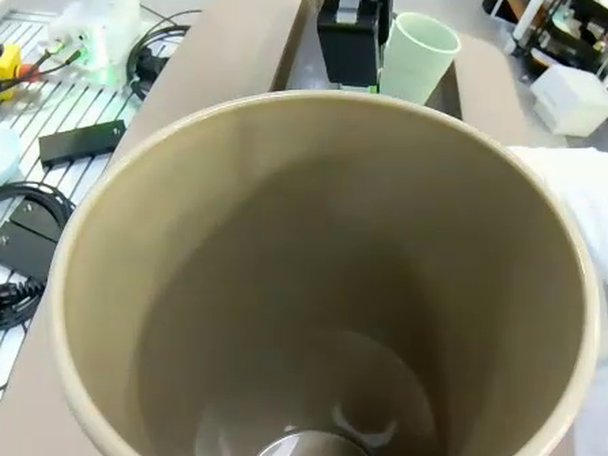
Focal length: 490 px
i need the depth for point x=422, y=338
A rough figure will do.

about 14 cm

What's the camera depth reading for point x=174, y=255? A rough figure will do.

about 12 cm

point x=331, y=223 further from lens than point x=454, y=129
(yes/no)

yes

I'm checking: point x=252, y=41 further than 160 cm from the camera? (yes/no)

no

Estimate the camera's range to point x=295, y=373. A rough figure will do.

about 16 cm

